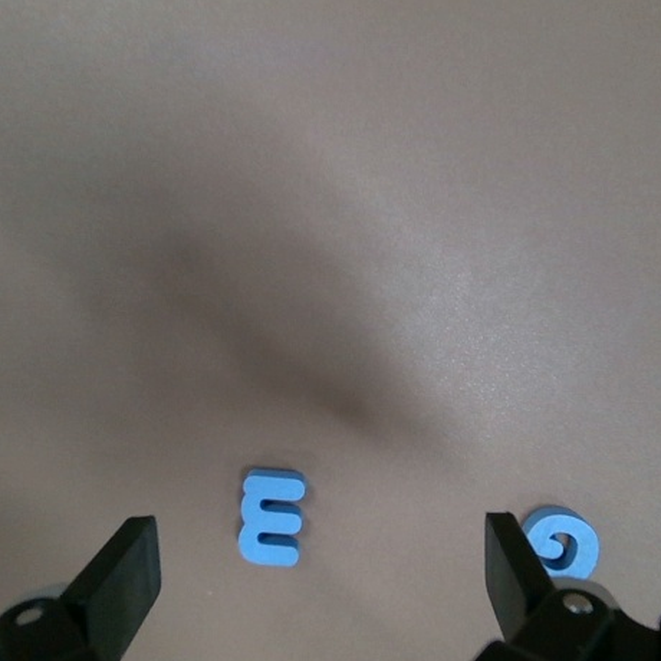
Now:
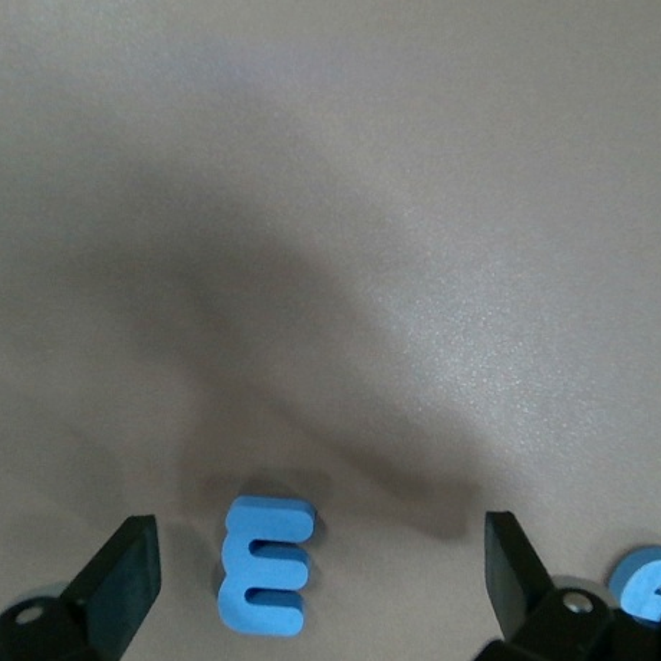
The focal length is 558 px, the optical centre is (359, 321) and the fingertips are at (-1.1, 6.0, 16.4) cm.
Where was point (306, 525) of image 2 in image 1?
[300, 489]
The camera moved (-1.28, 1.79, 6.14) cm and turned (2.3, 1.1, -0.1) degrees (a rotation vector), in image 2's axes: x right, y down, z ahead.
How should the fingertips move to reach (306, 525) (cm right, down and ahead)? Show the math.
Match in image 1: (300, 489)
Lens distortion: small
With the camera's turn undone = (300, 489) rotated by (-2.3, -1.1, 0.1) degrees = (288, 514)
Parallax in x = 288 - 306 = -18 px
Pixels from centre = 288 - 359 = -71 px
Depth = (focal length * move right - pixels from centre * move ahead) / parallax = (558 * (-1.28) - (-71) * 6.14) / (-18) = (-714.24 - (-435.94)) / (-18) = -278.3 / (-18) = 15.5 cm
Right of the camera = (x - centre x) * depth / focal length = (306 - 359) * 15.5 / 558 = -1.5 cm
Down from the camera = (y - centre y) * depth / focal length = (525 - 321) * 15.5 / 558 = 5.7 cm
From the fingertips = (right, down, depth) - fingertips = (-1.5, 5.7, 15.5) - (-1.1, 6.0, 16.4) = (-0.4, -0.3, -0.9) cm
Between the fingers? yes
